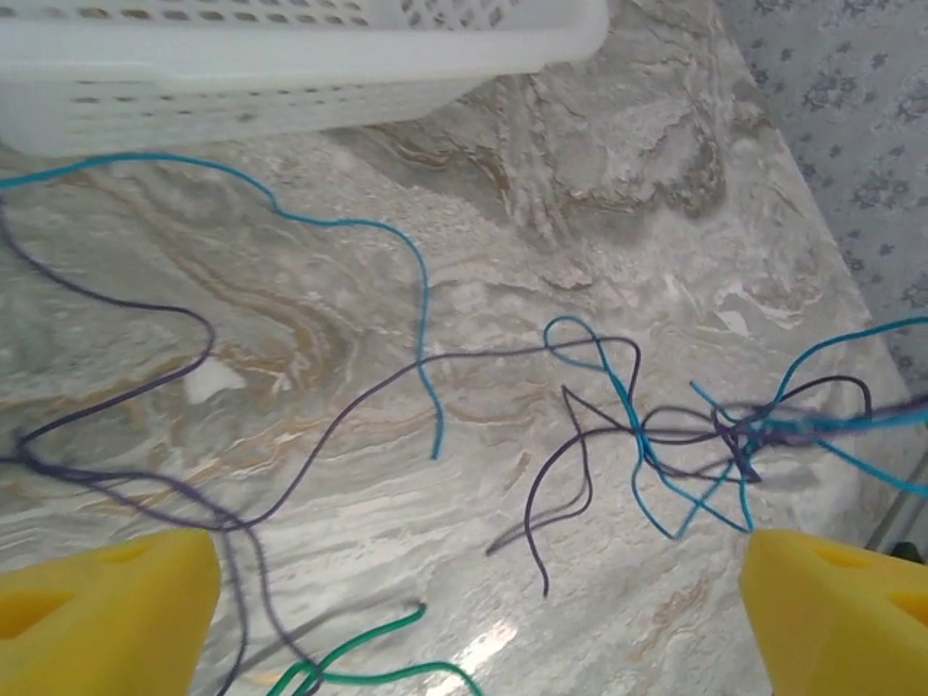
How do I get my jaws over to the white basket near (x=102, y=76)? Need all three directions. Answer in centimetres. left by 8.6 centimetres, up by 7.2 centimetres and forward by 7.2 centimetres
